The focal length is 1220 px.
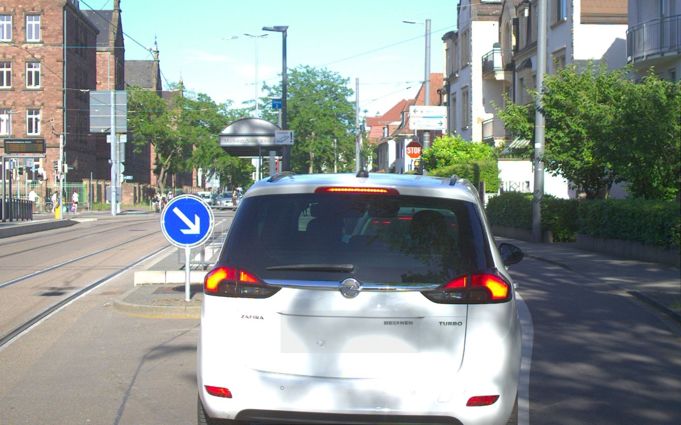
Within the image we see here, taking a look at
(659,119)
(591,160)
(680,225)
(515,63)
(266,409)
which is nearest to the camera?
(266,409)

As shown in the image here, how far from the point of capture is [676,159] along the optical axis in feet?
93.3

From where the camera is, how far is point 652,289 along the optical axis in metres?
19.7

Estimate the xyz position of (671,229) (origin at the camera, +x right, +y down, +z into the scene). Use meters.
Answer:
(6.72, 0.43, 24.52)

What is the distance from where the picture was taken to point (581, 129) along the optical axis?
1364 inches

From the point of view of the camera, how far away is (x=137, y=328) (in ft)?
43.5

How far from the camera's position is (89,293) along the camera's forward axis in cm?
1787

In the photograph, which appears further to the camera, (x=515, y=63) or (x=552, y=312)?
(x=515, y=63)

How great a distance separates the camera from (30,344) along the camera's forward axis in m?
12.1

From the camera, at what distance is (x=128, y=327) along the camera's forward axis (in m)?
13.4

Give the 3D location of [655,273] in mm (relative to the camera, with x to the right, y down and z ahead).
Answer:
(5963, 1227, 22838)

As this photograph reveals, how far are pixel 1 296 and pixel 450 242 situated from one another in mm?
12386

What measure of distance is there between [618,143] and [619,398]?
20.9m

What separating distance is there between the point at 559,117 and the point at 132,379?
27.2m

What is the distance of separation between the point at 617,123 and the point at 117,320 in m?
18.8

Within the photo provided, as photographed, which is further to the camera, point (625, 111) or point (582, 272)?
point (625, 111)

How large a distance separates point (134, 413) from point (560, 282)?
13692 mm

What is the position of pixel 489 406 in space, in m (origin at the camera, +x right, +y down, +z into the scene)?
(0.77, 1.01, 6.19)

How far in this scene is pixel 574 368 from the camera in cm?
1097

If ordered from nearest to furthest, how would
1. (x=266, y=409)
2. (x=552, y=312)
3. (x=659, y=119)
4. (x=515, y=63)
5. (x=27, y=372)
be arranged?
(x=266, y=409) < (x=27, y=372) < (x=552, y=312) < (x=659, y=119) < (x=515, y=63)

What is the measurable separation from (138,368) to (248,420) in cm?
425

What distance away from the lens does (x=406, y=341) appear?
631 centimetres

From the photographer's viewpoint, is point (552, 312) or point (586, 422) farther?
point (552, 312)
